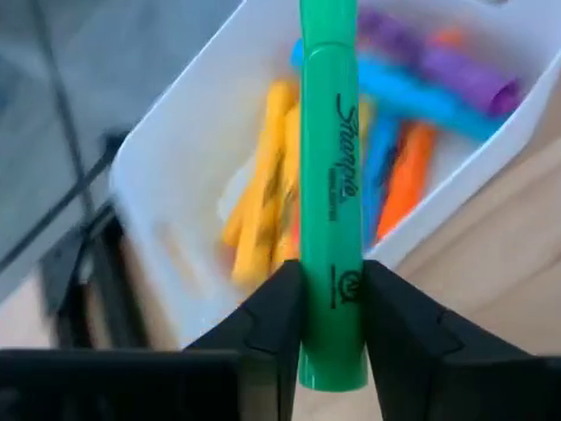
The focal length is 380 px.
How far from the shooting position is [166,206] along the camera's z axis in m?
0.22

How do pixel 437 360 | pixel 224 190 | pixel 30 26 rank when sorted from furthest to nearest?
1. pixel 30 26
2. pixel 224 190
3. pixel 437 360

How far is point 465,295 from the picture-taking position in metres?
0.18

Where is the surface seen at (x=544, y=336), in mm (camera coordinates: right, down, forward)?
(116, 55, 159)

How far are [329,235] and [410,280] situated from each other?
0.12 meters

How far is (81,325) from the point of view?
0.32m

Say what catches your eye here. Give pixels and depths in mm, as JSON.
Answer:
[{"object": "white bin", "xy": [171, 176], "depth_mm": 229}, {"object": "green marker", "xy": [329, 176], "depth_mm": 101}]

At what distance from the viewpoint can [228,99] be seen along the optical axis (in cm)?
22.4

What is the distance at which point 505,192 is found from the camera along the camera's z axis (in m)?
0.18

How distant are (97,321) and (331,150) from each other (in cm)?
29.2

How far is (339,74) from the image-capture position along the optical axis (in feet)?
0.36

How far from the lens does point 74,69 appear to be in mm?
2136

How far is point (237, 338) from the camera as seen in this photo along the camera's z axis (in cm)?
6.3

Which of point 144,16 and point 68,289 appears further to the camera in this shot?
point 144,16

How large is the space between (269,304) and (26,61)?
2991 mm

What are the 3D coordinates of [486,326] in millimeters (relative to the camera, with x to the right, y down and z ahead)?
(97, 54, 171)

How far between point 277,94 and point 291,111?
0.045ft

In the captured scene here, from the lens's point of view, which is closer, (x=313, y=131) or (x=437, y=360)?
(x=437, y=360)
